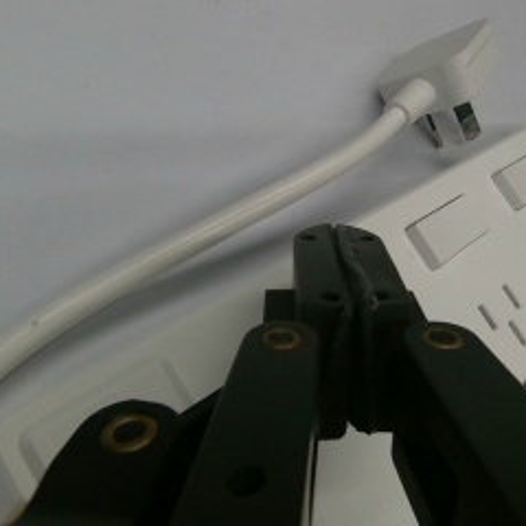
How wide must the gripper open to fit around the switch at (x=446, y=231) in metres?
0.013 meters

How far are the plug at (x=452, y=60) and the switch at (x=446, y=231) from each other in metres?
0.058 meters

